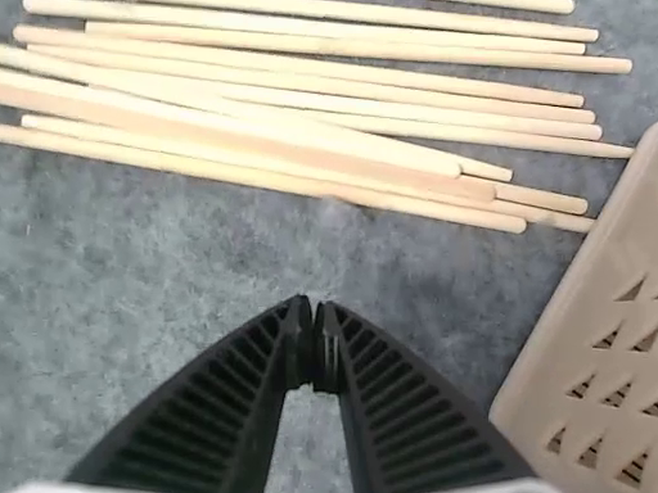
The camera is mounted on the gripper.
the wooden chopsticks near (294, 109) to the surface at (84, 342) dist = 100 mm
the surface at (524, 381) depth = 191 mm
the wooden chopsticks near (294, 109) z-depth = 198 mm
viewer distance to the surface at (532, 407) = 178 mm
lens-to-surface at (391, 73) distance = 204 mm
